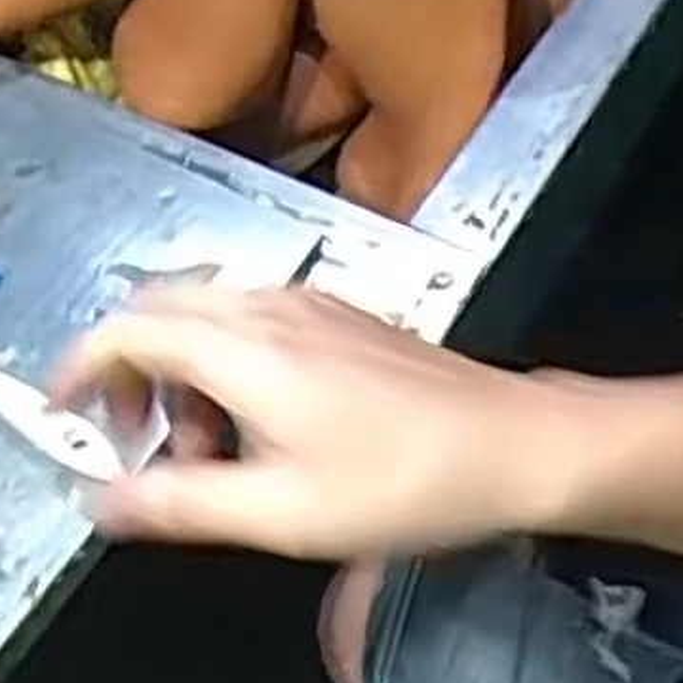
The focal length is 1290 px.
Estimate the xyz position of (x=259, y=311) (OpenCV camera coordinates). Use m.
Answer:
(-0.026, -0.010, 0.405)

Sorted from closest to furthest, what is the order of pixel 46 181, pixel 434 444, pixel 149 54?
1. pixel 434 444
2. pixel 46 181
3. pixel 149 54

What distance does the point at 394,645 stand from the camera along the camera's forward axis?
0.691m

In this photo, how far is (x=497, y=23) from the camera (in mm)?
712

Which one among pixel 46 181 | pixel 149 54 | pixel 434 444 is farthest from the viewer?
pixel 149 54

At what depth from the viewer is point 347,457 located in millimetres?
394

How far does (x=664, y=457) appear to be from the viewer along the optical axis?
0.394m

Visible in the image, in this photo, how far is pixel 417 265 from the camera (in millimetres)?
586

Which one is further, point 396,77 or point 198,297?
point 396,77

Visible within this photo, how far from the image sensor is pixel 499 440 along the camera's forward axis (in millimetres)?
395

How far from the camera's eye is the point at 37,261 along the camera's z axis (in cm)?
57.3

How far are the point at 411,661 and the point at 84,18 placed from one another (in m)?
0.396

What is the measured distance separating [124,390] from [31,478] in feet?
0.332

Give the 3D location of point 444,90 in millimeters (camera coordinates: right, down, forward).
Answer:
(58, -141, 723)

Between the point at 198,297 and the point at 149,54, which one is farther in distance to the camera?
the point at 149,54

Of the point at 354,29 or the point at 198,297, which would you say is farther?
the point at 354,29

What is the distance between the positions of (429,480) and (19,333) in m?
0.227

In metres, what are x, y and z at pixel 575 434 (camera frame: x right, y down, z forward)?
(0.071, 0.028, 0.397)

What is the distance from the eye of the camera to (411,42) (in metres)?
0.740

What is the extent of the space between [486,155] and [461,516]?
0.267m

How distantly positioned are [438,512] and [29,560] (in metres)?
0.170

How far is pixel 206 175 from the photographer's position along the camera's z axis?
0.613 m

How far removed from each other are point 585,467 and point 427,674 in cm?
31.0
